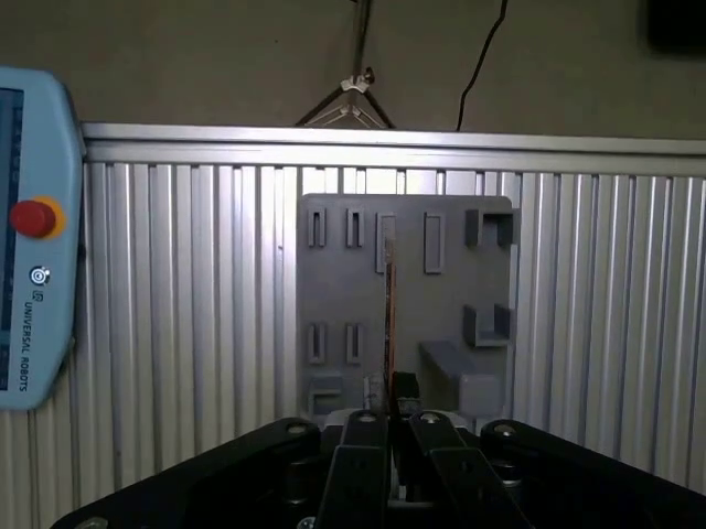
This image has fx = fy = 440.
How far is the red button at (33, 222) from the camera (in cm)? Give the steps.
Real span ≈ 2.9 cm
Edge pixels: (33, 201), (33, 236)
Apparent span = 236 − 201 = 35 px
Depth = focal length × real span ÷ apparent span = 440 × 2.9 ÷ 35 = 36.5 cm
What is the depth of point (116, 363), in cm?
42.6
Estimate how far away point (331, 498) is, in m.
0.079
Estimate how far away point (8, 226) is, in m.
0.369
